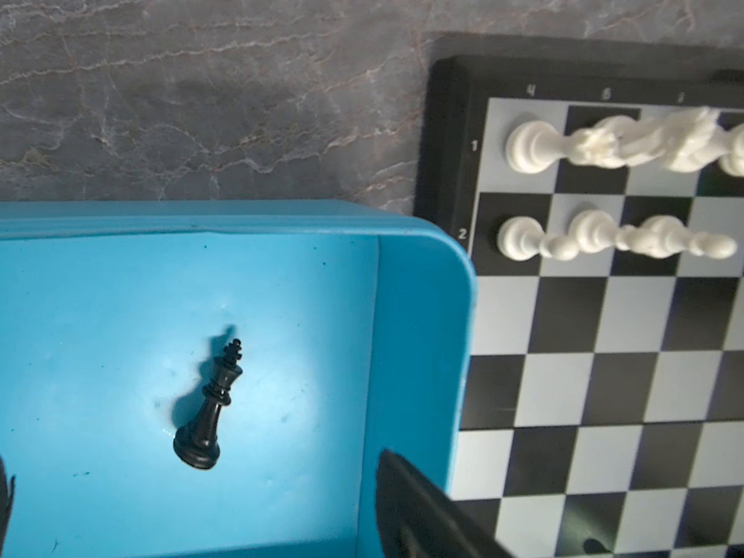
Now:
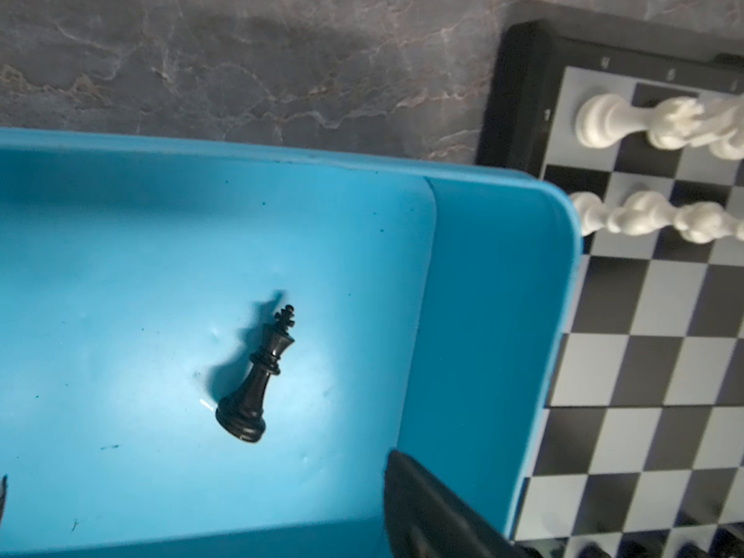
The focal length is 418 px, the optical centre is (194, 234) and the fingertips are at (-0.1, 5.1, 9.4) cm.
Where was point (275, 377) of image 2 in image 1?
[226, 408]
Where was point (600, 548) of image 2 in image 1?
out of view
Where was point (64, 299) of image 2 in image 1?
[28, 342]
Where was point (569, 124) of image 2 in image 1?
[499, 152]
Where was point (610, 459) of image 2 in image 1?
[589, 478]
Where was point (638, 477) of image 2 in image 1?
[624, 497]
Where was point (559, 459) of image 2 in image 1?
[532, 479]
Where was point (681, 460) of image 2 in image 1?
[671, 478]
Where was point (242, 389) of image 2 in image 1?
[196, 420]
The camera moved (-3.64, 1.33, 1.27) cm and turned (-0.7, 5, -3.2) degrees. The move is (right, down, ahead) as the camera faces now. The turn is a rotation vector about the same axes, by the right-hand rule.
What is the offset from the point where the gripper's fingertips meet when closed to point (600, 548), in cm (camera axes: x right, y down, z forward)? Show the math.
In image 1: out of view, so can't triangulate
Estimated depth ~ 20.4 cm
Right of the camera ~ 20.0 cm
Down from the camera ~ 14.4 cm
Offset = (right, down, depth) - fingertips = (20.0, 14.4, 20.4) - (-0.1, 5.1, 9.4) = (20.1, 9.3, 11.0) cm
Between the fingers? no
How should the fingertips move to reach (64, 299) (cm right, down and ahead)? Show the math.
In image 1: (28, 342)
Lens distortion: small
Without the rotation = (28, 342) rotated by (0.7, -5, 3.2) degrees = (-21, 330)
Disparity in x = -21 - 64 = -85 px
Pixels from centre = -21 - 194 = -215 px
Depth = (focal length * move right - pixels from centre * move ahead) / disparity = (418 * (-3.64) - (-215) * 1.27) / (-85) = (-1521.52 - (-273.05)) / (-85) = -1248.47 / (-85) = 14.7 cm
Right of the camera ~ -4.6 cm
Down from the camera ~ 2.1 cm
Offset = (right, down, depth) - fingertips = (-4.6, 2.1, 14.7) - (-0.1, 5.1, 9.4) = (-4.5, -3.0, 5.3) cm
Between the fingers? no
